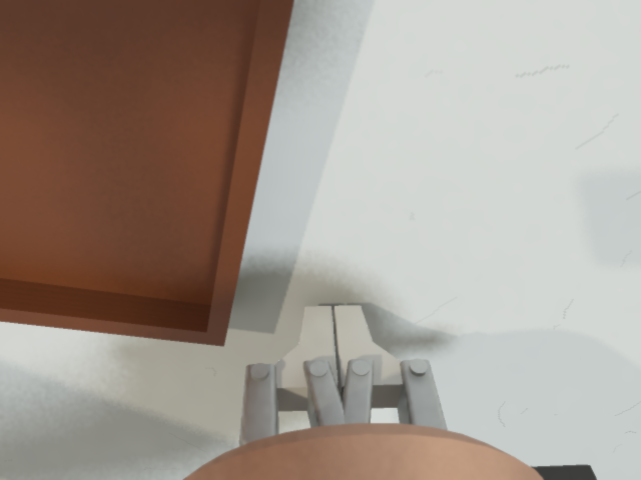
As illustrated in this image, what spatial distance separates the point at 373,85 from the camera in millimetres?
104

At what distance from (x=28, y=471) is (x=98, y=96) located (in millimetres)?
189

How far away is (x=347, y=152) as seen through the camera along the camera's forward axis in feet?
0.377

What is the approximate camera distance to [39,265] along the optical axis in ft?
0.423

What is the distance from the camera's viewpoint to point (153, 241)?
0.126 m

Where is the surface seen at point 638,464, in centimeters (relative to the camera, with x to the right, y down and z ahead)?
(15.7, 11.1, 23.7)

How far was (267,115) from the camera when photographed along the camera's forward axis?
93mm

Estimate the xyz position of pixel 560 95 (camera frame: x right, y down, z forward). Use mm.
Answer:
(54, -33, 108)

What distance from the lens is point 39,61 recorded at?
9.5cm

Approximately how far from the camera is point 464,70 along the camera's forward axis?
0.103 meters

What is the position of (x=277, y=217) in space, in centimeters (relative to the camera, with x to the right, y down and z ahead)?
(-1.1, -0.6, 12.6)

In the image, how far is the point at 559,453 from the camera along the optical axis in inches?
8.84

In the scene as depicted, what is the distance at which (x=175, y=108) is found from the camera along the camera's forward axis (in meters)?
0.102
